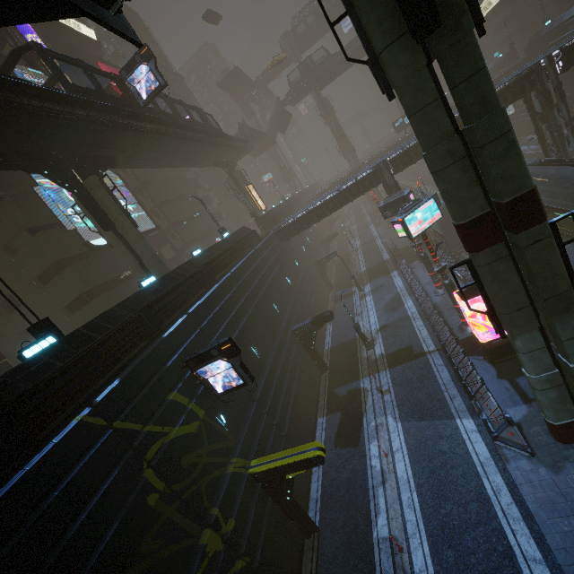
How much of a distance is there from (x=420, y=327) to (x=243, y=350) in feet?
46.9

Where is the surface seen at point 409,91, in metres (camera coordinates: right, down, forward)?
(3.38, -5.41, 7.93)

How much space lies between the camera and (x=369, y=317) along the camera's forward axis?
28531mm

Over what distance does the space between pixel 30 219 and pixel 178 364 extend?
717 inches

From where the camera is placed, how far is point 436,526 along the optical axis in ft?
37.7

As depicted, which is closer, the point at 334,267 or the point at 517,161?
the point at 517,161

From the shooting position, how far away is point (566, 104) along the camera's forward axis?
23.5 metres

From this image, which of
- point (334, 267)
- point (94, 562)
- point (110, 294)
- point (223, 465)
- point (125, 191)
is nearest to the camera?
point (94, 562)

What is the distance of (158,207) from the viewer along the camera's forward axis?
3519cm

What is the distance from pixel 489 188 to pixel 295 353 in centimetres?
1666

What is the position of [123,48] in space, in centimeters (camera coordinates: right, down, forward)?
(-2666, -3879, 4675)

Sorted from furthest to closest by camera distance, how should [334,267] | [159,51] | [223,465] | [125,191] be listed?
[159,51], [334,267], [125,191], [223,465]

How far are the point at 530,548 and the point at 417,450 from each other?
519cm

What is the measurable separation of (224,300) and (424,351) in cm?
1426

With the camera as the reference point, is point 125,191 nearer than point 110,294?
No

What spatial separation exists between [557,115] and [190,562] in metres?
37.5

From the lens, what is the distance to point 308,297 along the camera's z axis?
31.6 metres

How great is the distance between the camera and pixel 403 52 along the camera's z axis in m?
7.60

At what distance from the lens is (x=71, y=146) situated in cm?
1689

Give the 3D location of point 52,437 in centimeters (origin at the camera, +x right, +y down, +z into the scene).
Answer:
(-650, 416, 795)

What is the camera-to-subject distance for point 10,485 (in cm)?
659

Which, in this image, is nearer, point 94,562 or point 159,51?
point 94,562

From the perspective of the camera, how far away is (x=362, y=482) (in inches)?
579
